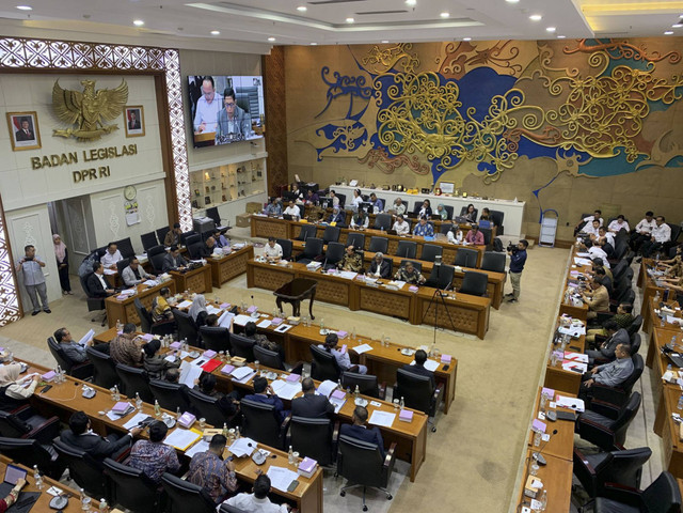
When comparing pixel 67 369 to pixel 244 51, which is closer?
pixel 67 369

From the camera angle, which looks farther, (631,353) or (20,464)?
(631,353)

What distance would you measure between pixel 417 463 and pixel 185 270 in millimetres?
7061

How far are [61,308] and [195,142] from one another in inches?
241

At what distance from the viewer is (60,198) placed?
1155 centimetres

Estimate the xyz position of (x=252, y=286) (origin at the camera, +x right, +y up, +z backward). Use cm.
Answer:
(-215, -73, -1228)

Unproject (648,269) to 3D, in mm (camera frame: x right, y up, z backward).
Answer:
(6772, -294, -11258)

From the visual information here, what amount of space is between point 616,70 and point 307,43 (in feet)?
27.7

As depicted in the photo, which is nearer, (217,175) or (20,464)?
(20,464)

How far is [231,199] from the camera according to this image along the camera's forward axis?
1755 centimetres

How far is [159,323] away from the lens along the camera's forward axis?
9148 millimetres

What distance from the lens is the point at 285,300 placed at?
10.1m

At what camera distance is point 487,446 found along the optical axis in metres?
6.95

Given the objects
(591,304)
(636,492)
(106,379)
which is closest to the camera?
(636,492)

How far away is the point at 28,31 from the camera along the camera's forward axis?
10133 mm

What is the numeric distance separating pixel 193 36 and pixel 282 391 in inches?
425

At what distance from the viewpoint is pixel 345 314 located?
1087cm

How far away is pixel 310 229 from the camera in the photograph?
45.1 feet

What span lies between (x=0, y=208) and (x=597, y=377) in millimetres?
11198

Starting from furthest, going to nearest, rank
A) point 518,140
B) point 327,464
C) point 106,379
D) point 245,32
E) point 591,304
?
point 518,140
point 245,32
point 591,304
point 106,379
point 327,464

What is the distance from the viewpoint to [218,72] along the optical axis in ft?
51.7

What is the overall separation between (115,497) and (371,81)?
48.4 feet

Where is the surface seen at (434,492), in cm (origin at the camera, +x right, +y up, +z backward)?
(112, -283, -614)
